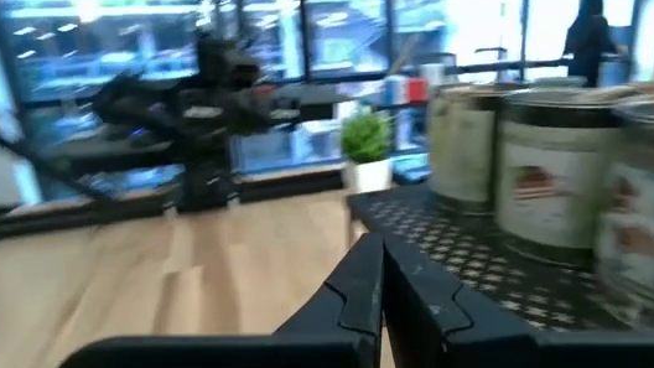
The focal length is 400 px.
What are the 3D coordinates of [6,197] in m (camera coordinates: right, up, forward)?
(-2.108, -0.089, 2.734)

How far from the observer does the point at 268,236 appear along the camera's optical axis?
1.976 ft

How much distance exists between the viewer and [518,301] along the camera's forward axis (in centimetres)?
18.8

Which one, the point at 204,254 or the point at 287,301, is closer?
the point at 287,301

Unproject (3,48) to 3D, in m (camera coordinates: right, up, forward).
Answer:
(-2.159, 0.902, 2.760)

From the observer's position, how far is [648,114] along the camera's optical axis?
15.3cm

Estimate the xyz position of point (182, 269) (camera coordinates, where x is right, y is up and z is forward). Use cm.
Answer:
(-18.6, -11.0, 52.9)

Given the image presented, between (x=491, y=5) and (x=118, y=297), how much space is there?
12.072 ft

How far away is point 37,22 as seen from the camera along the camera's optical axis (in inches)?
108.95

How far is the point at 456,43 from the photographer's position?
10.981 feet

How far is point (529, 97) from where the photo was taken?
0.229 meters

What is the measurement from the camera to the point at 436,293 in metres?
0.069

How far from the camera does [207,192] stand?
727mm

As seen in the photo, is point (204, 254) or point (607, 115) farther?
point (204, 254)

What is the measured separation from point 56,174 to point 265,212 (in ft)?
1.118

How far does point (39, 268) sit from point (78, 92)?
9.321 ft

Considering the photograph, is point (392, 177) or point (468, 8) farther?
point (468, 8)

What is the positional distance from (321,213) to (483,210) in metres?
0.411

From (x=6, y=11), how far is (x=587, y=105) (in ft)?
11.594

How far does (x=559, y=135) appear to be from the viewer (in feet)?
0.651

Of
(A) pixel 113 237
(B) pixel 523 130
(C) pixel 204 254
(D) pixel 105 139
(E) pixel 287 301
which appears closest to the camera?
(B) pixel 523 130

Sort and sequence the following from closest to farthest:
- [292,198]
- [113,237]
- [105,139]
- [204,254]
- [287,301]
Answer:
[287,301]
[204,254]
[113,237]
[292,198]
[105,139]

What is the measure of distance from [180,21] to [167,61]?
0.987 ft
